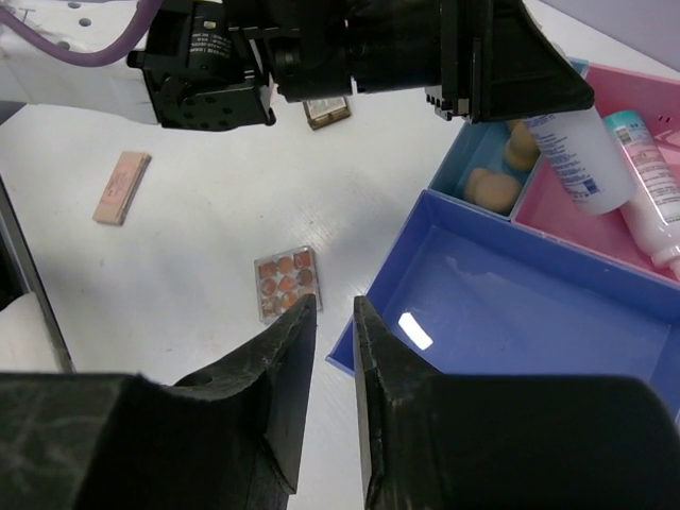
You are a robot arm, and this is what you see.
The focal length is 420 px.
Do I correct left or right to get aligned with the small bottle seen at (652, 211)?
right
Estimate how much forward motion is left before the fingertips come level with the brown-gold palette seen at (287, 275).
19 cm
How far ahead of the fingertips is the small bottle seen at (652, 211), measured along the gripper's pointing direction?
16 cm
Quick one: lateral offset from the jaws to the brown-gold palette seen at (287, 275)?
6 cm to the left
